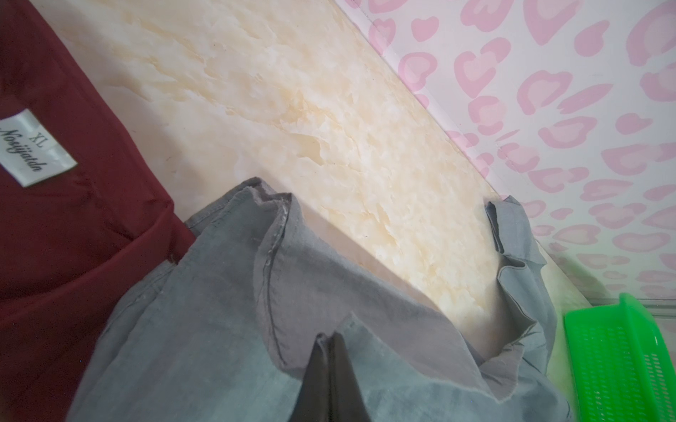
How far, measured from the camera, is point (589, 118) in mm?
378

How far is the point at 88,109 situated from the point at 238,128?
102mm

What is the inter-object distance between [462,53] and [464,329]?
371 millimetres

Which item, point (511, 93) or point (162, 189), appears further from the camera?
point (511, 93)

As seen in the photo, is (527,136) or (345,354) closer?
(345,354)

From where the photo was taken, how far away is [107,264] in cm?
10.1

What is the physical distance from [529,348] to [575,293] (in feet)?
1.378

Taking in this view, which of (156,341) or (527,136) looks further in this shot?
(527,136)

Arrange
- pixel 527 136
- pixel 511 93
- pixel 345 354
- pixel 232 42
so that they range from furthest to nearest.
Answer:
pixel 527 136 → pixel 511 93 → pixel 232 42 → pixel 345 354

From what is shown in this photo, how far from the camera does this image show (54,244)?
0.115 meters

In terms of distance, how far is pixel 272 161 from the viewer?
220 millimetres

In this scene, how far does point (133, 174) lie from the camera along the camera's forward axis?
0.397ft

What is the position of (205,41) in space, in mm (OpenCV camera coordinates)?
(-120, -143, 210)

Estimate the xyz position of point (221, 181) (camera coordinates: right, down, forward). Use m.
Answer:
(-0.094, -0.022, 0.188)

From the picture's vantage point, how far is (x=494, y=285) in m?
0.395

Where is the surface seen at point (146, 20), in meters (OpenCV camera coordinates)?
(-0.155, -0.144, 0.185)

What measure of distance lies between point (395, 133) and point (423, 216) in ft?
0.378

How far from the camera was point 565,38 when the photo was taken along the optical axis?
322mm

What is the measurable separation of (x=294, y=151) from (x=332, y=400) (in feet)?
0.672

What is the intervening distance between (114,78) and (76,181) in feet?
0.281

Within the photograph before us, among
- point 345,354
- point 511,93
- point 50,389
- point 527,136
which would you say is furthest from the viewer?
point 527,136

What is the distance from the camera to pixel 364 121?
0.310 metres

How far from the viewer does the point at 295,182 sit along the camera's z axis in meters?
0.229
